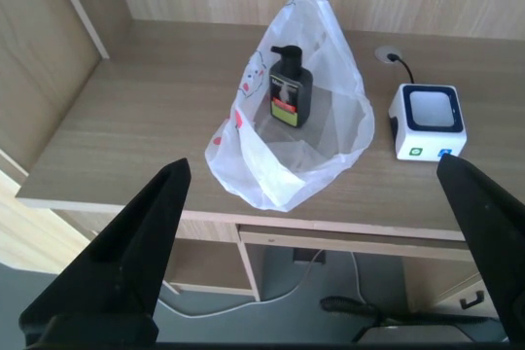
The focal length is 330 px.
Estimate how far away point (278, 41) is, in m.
0.483
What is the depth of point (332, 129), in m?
0.533
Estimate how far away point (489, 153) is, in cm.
52.3
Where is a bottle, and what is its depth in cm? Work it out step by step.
Location: (290, 77)
Opposite edges: (269, 86), (311, 86)
Size in the image = 311 − 269 = 42 px
Physical size ≈ 6.5 cm
Depth = focal length × physical size ÷ size in the image = 330 × 6.5 ÷ 42 = 51.1 cm
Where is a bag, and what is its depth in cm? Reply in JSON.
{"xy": [275, 161], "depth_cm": 39.5}
